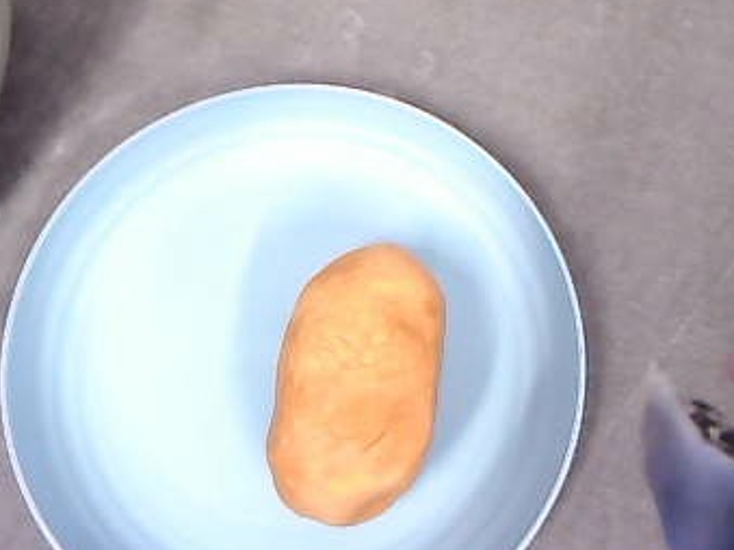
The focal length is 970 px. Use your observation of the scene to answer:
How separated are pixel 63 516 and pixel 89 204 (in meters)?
0.111

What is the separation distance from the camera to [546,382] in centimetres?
34.4

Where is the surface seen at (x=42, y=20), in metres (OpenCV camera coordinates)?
(-0.137, -0.107, 0.401)

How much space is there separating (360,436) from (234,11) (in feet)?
0.646

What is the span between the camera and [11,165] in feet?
1.255

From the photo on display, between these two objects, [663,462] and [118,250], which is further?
[118,250]

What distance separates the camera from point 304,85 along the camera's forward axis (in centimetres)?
36.1

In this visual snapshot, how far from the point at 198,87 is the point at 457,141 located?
11.1 centimetres

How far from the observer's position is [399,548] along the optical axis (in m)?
0.336

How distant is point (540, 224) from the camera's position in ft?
1.129

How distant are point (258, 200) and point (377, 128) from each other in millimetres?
53

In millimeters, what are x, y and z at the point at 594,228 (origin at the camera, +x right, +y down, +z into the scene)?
(85, -18, 370)

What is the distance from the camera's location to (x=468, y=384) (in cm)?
35.1

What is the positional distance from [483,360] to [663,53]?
5.67 inches

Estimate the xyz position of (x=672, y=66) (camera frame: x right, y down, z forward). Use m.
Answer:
(0.119, -0.082, 0.386)

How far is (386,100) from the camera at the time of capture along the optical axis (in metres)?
0.357

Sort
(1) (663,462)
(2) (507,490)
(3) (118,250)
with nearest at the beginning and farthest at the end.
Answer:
1. (1) (663,462)
2. (2) (507,490)
3. (3) (118,250)

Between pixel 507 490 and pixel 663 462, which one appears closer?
pixel 663 462

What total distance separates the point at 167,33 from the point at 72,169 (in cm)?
7.0

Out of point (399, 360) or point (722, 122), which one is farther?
point (722, 122)

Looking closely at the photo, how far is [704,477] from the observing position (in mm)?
112

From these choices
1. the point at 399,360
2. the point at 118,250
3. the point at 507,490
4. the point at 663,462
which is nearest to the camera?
the point at 663,462

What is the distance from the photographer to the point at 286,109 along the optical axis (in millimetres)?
364
